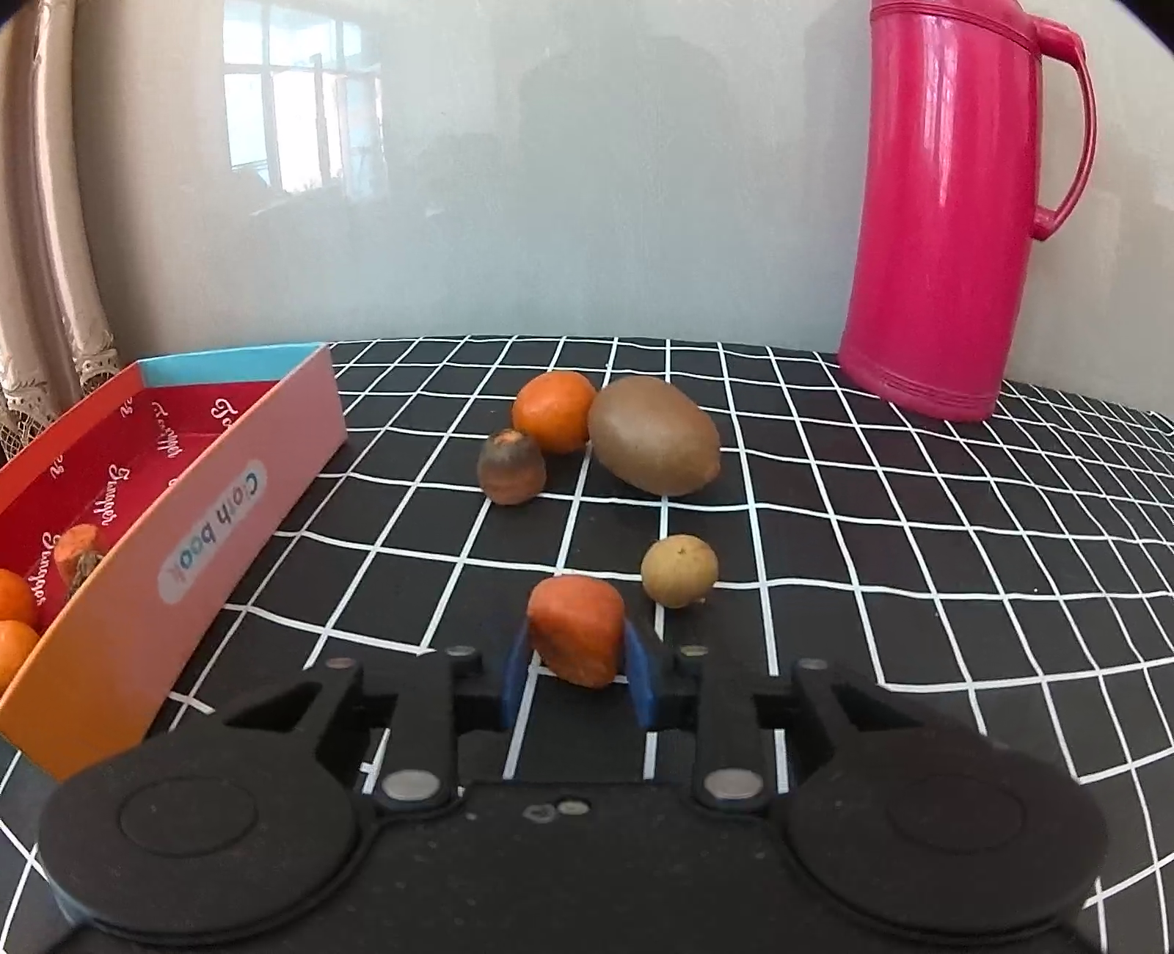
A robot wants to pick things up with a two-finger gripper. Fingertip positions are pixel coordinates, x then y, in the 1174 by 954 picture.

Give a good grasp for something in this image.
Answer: [[486, 531], [548, 444]]

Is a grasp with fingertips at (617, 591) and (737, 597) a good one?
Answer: Yes

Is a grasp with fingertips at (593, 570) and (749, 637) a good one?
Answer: Yes

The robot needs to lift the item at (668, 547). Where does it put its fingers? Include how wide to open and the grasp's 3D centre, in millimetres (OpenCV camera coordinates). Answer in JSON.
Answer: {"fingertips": [[575, 602], [770, 578]], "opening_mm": 72, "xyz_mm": [37, 32, 188]}

